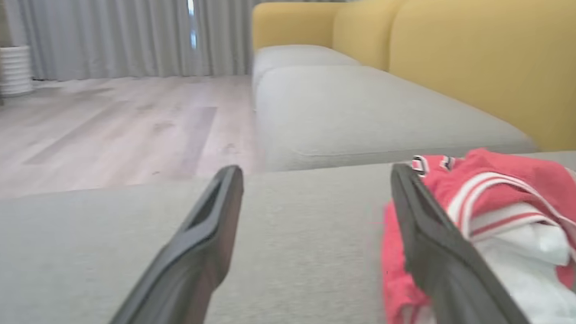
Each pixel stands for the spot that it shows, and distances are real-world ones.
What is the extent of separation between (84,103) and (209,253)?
9.564 feet

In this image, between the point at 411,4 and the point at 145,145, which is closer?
the point at 411,4

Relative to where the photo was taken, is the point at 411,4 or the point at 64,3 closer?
the point at 411,4

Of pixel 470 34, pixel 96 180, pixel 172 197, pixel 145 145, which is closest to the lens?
pixel 172 197

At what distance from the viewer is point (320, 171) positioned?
19.60 inches

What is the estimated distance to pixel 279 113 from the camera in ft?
3.102

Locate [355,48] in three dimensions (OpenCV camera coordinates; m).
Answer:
(0.401, -0.675, 2.181)

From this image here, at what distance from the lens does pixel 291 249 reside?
329 mm

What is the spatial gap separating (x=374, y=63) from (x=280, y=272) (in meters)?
1.708

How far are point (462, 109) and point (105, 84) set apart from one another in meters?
3.152

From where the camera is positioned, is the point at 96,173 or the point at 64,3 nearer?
the point at 96,173

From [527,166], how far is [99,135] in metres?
2.014

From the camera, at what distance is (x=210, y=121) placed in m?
2.128

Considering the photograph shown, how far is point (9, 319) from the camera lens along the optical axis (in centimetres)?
27.4

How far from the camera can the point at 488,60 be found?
0.967 m

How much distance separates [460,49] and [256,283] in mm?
1079

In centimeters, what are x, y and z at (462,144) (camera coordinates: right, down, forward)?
(34.5, -3.5, 71.6)

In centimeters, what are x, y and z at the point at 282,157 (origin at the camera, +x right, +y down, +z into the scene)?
(-1.0, -1.0, 74.1)

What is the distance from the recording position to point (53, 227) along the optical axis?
0.392m

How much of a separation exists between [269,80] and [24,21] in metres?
3.123

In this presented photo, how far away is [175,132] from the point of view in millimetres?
1973

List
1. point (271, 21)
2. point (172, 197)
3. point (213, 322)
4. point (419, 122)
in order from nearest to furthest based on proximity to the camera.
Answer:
point (213, 322), point (172, 197), point (419, 122), point (271, 21)

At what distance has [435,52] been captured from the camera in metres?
1.260
